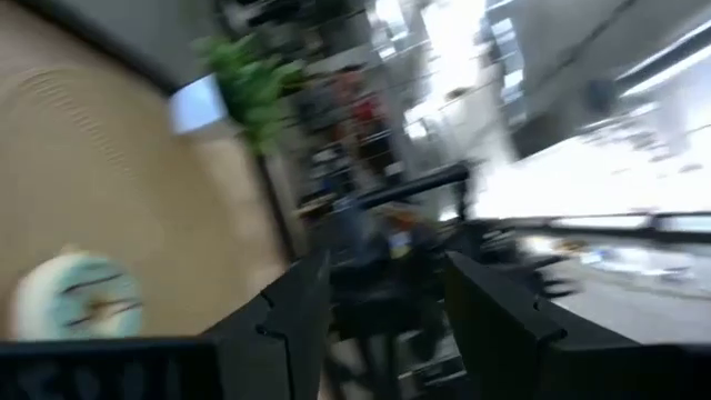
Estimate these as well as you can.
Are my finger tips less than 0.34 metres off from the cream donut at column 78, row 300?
Yes

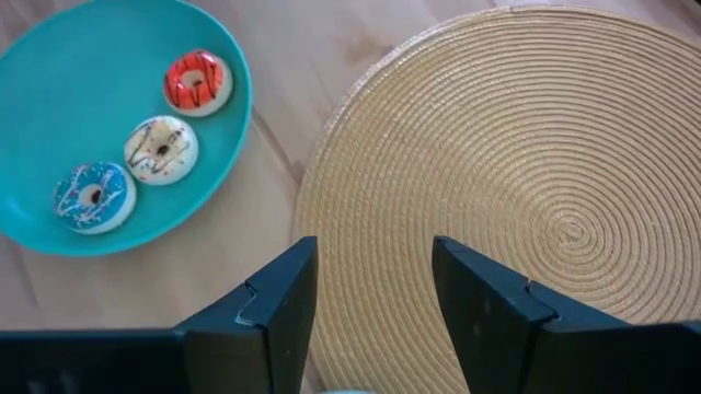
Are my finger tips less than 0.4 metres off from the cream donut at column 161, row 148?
Yes

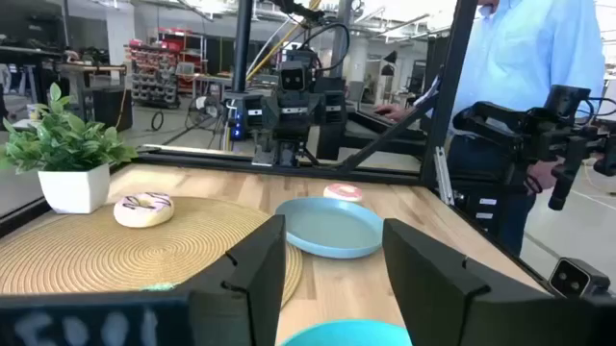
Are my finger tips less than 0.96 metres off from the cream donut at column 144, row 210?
Yes

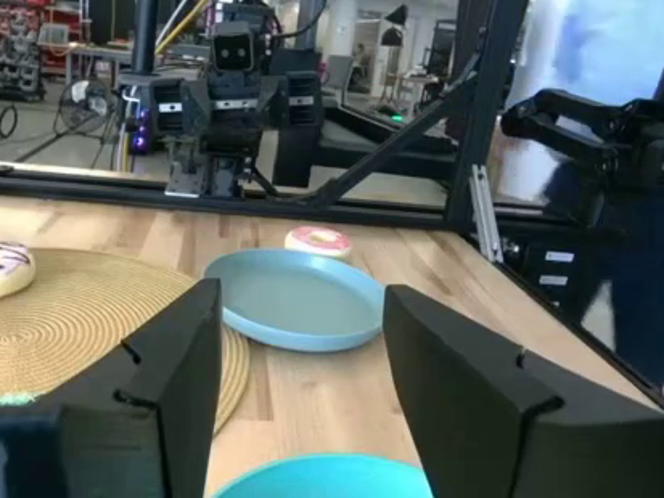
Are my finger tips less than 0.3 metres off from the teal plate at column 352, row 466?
Yes

